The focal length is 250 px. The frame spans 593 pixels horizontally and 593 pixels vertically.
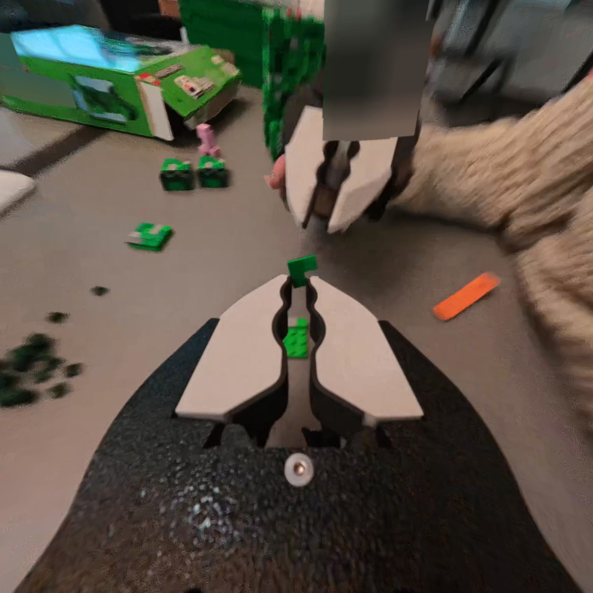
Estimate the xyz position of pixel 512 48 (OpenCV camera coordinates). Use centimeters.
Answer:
(224.8, -257.6, 258.9)

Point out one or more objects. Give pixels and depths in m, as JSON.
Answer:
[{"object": "knitted cream sleeve", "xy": [513, 179], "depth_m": 0.256}, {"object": "green box", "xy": [112, 93], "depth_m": 0.345}, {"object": "green plate", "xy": [296, 342], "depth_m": 0.197}]

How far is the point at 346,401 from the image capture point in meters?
0.066

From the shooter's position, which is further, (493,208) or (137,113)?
(137,113)

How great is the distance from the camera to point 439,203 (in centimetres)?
29.0

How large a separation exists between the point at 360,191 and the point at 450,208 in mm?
209

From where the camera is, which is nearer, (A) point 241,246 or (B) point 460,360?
(B) point 460,360

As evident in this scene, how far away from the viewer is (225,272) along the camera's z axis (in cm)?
23.8

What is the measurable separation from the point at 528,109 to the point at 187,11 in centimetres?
356.6

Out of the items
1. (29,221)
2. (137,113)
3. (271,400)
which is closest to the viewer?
(271,400)

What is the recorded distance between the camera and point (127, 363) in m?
0.181

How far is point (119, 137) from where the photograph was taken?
382 millimetres

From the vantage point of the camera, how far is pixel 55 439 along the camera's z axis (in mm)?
151

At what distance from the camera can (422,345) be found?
20.4 centimetres

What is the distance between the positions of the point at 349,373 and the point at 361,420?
0.014 metres

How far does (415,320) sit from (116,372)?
0.782ft

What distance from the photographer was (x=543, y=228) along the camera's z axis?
0.257 m

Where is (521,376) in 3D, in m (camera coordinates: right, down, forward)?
(0.175, 0.062, 0.193)
